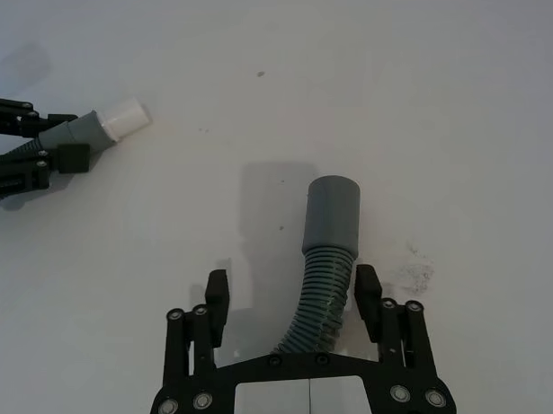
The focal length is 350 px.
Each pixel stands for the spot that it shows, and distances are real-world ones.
Prompt: For the log: distance between pixel (279, 270) and pixel (416, 64)?
Response: 18.5 cm

Prompt: Which is closer to where the photo was taken from, pixel (245, 410) or pixel (478, 96)?
Response: pixel (245, 410)

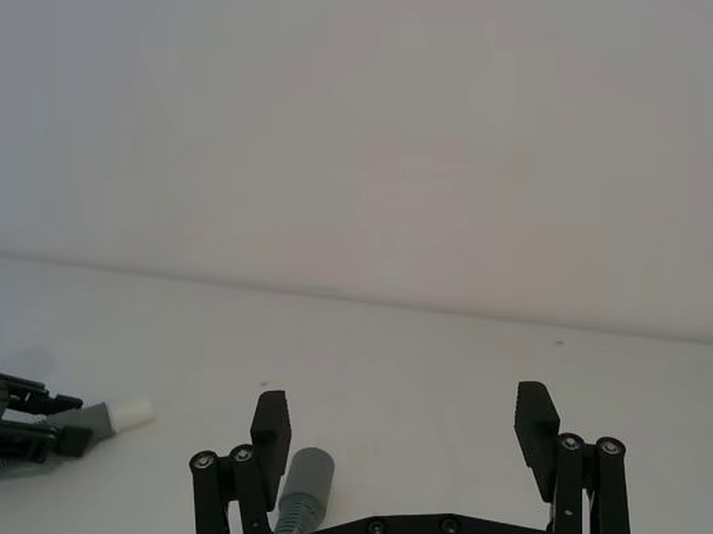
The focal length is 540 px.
Prompt: For the log: distance between pixel (460, 230) and pixel (562, 263)?
Response: 10.8 cm

